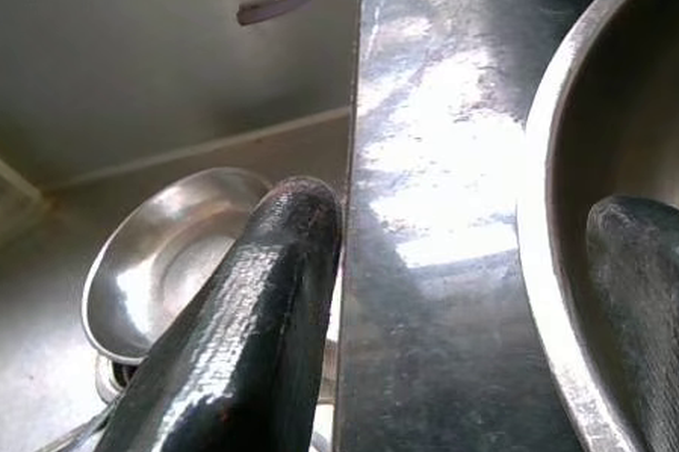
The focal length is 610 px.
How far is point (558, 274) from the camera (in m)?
0.109
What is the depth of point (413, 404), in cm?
13.0
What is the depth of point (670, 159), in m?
0.136
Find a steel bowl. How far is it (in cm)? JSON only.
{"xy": [168, 247], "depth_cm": 53.3}
